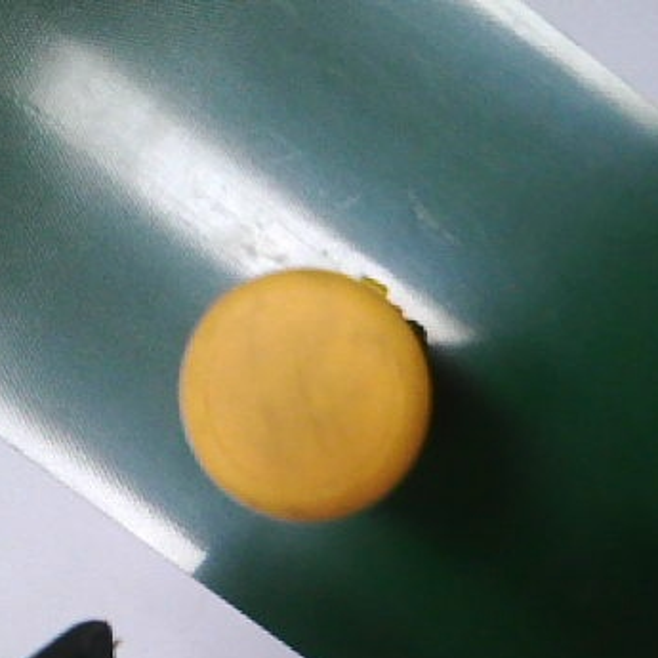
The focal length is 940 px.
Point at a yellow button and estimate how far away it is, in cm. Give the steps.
Position in the image: (306, 372)
Opposite edges: (180, 395), (430, 395)
Size in the image = 430 − 180 = 250 px
True size ≈ 3.7 cm
Distance = focal length × true size / size in the image = 940 × 3.7 / 250 = 13.9 cm
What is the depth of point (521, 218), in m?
0.211
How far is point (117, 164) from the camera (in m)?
0.212
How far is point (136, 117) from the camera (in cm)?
21.1
